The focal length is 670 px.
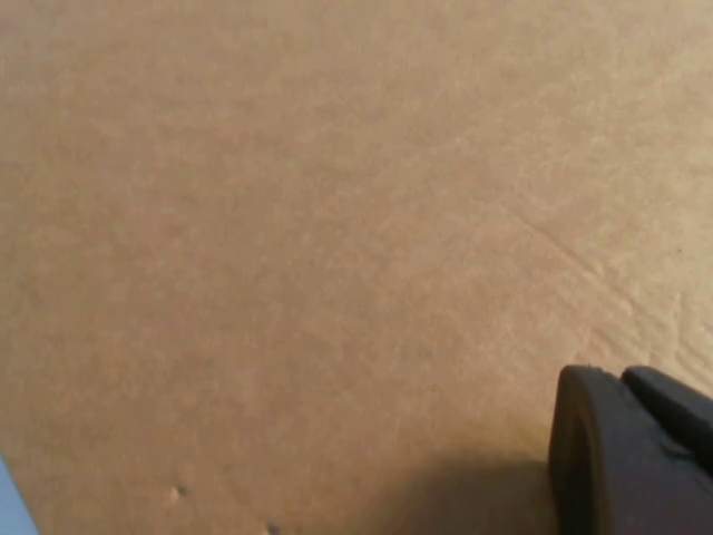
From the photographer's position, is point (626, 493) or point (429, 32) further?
point (429, 32)

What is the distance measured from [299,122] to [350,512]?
0.096 metres

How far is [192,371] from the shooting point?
123 millimetres

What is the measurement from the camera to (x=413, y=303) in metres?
0.135

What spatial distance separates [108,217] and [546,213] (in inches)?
3.76

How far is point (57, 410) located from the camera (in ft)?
0.386

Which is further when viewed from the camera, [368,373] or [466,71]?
[466,71]

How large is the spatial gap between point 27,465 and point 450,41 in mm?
149

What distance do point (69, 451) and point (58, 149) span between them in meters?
0.076

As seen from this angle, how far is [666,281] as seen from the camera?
0.141m

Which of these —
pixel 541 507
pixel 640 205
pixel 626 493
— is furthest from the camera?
pixel 640 205

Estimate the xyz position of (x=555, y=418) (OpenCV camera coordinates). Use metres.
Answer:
(0.035, 0.025, 0.117)

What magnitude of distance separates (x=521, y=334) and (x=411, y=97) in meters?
0.074

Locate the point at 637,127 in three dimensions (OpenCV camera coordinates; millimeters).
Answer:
(72, -37, 171)

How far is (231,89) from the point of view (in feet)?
0.567

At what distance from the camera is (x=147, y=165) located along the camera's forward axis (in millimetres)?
155

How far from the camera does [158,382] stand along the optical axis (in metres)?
0.122

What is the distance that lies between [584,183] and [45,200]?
0.397 feet

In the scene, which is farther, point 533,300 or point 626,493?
point 533,300

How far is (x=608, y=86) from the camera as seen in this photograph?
181mm

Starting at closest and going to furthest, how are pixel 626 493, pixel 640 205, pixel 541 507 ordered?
1. pixel 626 493
2. pixel 541 507
3. pixel 640 205

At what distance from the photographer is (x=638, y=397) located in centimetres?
10.2

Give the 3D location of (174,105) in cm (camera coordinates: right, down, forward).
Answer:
(-4.3, -4.2, 16.8)
